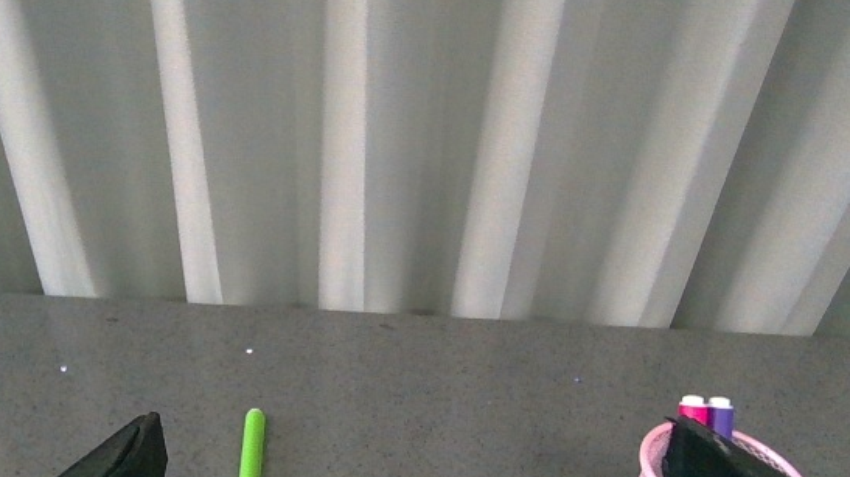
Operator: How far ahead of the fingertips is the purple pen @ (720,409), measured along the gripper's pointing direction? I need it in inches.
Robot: 8.2 inches.
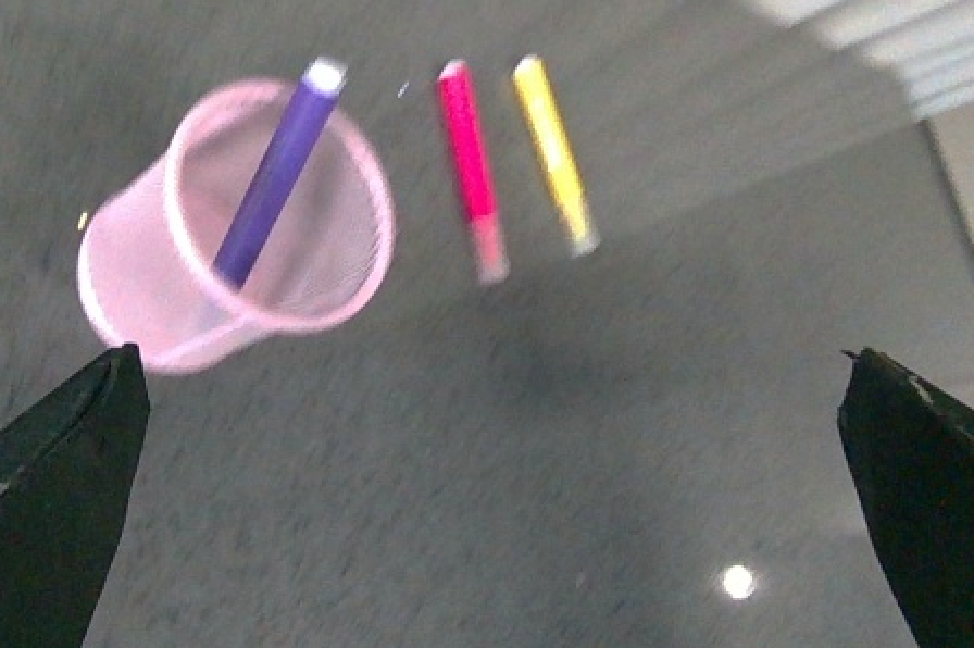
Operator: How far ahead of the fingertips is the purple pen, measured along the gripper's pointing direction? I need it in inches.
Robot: 7.5 inches.
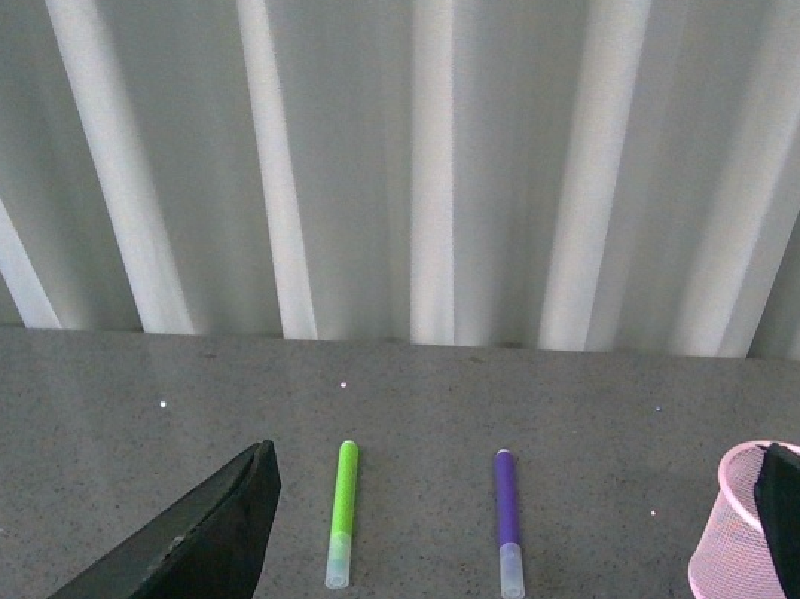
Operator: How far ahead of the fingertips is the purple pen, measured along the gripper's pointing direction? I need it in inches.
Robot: 9.0 inches.
